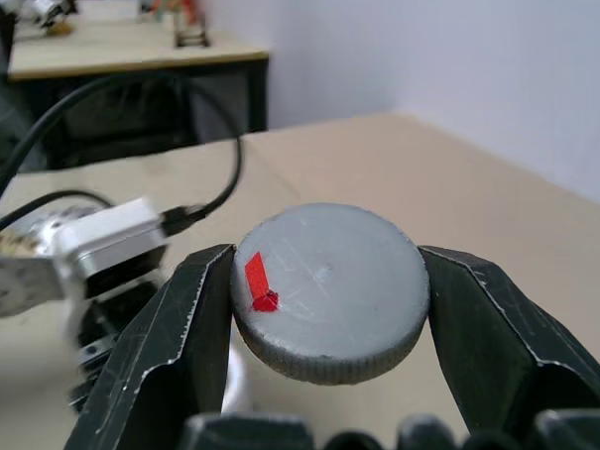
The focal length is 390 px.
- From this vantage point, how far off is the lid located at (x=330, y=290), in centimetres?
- That's 8.7 centimetres.
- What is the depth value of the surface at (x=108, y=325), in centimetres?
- It's roughly 21.5 centimetres from the lens.
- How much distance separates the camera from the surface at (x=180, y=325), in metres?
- I'd say 0.065 metres.
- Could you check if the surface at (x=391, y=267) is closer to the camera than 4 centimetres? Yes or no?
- No.
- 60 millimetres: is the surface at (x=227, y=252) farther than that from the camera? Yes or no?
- Yes.
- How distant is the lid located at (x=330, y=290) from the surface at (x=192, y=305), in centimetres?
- It comes to 3.1 centimetres.
